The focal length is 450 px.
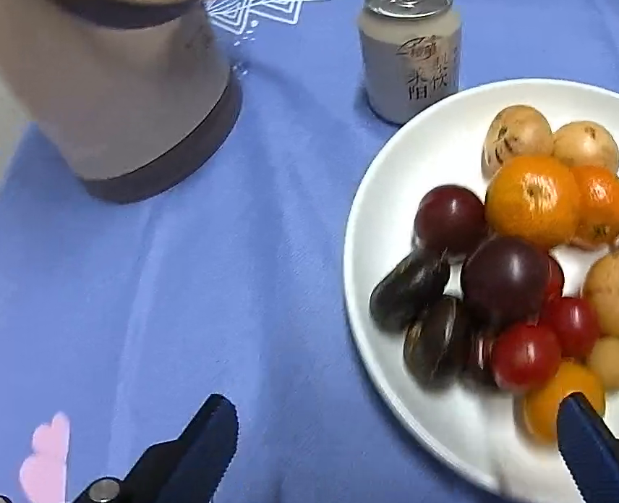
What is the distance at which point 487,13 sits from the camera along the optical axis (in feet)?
1.132

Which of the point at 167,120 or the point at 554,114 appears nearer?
the point at 554,114

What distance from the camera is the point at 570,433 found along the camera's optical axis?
0.297ft

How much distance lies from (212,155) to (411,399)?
23.2 cm

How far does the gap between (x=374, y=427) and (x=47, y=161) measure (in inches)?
15.03

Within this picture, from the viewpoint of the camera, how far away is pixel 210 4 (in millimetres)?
436

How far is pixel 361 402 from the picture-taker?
216 mm

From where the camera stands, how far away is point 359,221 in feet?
0.751

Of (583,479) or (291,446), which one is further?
(291,446)

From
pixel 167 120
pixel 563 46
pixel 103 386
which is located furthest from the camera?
pixel 563 46

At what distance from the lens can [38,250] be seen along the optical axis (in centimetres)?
32.7

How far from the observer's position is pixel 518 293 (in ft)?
0.541

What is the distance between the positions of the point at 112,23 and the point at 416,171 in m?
0.194

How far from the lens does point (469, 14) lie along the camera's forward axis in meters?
0.347

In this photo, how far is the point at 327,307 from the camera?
0.245 m

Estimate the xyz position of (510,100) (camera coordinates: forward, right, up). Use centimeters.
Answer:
(25.8, 12.7, 10.1)

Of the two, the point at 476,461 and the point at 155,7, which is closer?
the point at 476,461

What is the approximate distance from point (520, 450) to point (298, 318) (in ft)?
0.447

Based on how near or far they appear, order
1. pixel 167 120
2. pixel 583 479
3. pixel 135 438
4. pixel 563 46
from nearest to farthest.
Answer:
pixel 583 479, pixel 135 438, pixel 167 120, pixel 563 46

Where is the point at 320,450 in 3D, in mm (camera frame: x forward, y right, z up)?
(210, 3, -100)

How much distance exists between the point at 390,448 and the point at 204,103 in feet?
0.837

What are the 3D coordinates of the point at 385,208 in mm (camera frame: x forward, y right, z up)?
(241, 41, 24)

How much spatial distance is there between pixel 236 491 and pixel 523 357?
160 millimetres
